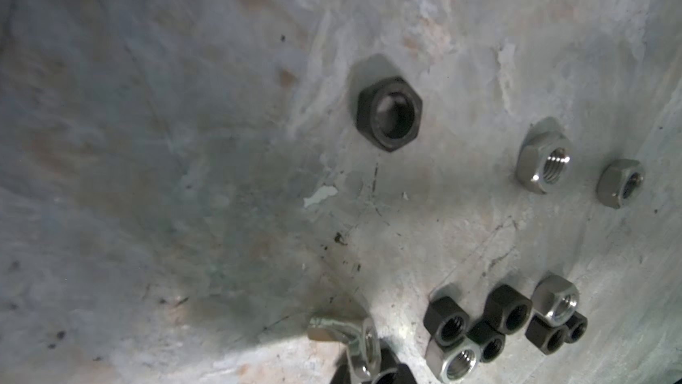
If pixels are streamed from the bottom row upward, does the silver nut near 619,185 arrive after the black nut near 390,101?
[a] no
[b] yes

[a]

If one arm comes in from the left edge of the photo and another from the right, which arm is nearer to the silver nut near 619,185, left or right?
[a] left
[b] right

[b]

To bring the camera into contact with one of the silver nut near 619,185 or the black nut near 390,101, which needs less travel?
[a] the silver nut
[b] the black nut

[b]

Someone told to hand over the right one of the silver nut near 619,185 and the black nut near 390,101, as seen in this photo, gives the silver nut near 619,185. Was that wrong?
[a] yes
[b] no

[b]

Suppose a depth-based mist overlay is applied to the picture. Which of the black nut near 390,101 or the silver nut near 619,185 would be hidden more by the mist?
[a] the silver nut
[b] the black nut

[a]

